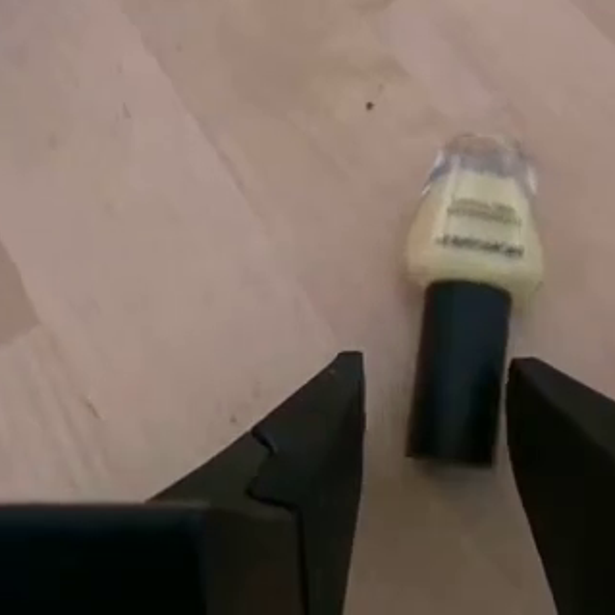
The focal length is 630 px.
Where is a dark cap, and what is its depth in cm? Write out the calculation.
Pixel: (465, 332)
Endpoints: (448, 462), (470, 282)
Size in the image = √((470 − 448)² + (462 − 282)²) = 181 px
Physical size ≈ 3.2 cm
Depth = focal length × physical size / size in the image = 630 × 3.2 / 181 = 11.1 cm
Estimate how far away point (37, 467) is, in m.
0.111
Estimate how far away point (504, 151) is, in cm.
13.4
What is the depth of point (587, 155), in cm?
13.7
